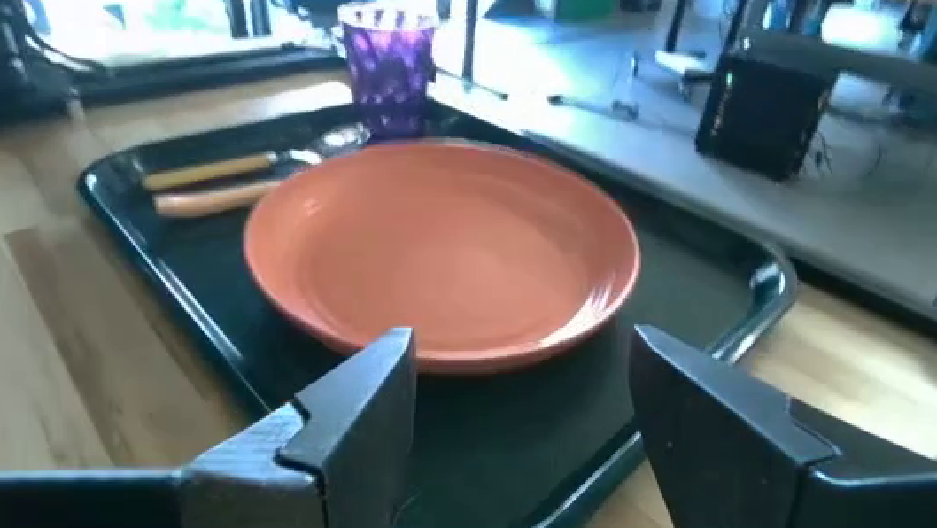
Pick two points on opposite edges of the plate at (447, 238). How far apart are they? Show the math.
Actual size ≈ 23.5 cm
Edges: (247, 256), (638, 256)
Size in pixels = 638 − 247 = 391 px
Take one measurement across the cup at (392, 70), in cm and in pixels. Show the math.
Actual size ≈ 8.1 cm
Edges: (349, 70), (434, 70)
Size in pixels = 434 − 349 = 85 px
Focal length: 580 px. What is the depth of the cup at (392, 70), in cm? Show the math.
Distance from the camera = focal length × actual size / size in pixels = 580 × 8.1 / 85 = 55.3 cm
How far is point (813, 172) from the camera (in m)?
2.81
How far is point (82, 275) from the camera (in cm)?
36.4
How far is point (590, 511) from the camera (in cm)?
23.2
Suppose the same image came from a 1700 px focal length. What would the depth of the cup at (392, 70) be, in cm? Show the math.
Distance from the camera = focal length × actual size / size in pixels = 1700 × 8.1 / 85 = 162.0 cm
